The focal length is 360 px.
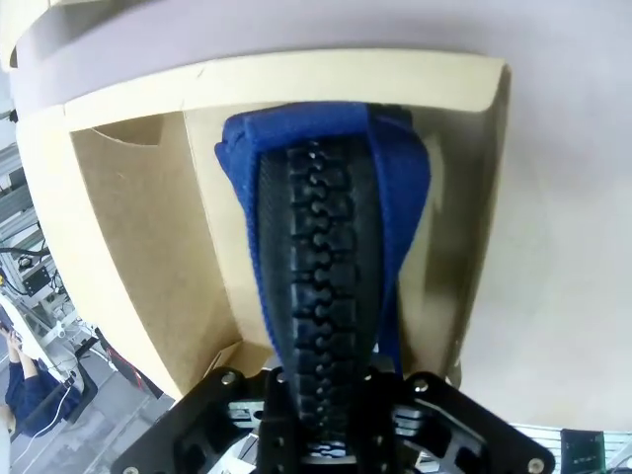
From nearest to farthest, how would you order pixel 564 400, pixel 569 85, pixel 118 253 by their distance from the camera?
1. pixel 569 85
2. pixel 118 253
3. pixel 564 400

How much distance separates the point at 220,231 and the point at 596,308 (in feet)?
0.85

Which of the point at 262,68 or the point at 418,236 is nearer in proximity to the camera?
the point at 262,68

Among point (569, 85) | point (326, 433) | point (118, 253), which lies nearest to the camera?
point (326, 433)

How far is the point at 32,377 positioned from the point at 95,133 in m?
2.40

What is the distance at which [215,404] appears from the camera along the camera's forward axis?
0.11m

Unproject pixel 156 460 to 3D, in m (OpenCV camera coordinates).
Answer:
(-0.046, 0.061, 0.081)

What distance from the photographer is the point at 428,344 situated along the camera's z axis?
0.22 metres

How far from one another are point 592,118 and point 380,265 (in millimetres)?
138

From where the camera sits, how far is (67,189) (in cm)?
17.7

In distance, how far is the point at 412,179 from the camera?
90 mm

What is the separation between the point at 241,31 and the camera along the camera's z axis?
169mm

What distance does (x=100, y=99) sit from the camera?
0.12 metres

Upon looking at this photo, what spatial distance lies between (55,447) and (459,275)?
4.20 m

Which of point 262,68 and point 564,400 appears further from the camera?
point 564,400

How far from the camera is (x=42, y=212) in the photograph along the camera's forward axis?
10.26 inches

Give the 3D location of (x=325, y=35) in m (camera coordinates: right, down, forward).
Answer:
(0.004, -0.104, 0.156)

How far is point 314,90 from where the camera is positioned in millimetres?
86

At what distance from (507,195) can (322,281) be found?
13.2cm

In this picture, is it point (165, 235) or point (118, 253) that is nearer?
point (118, 253)

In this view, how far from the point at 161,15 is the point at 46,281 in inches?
72.44

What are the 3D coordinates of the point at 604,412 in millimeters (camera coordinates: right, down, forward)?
(242, 141, 203)

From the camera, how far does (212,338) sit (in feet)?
0.90
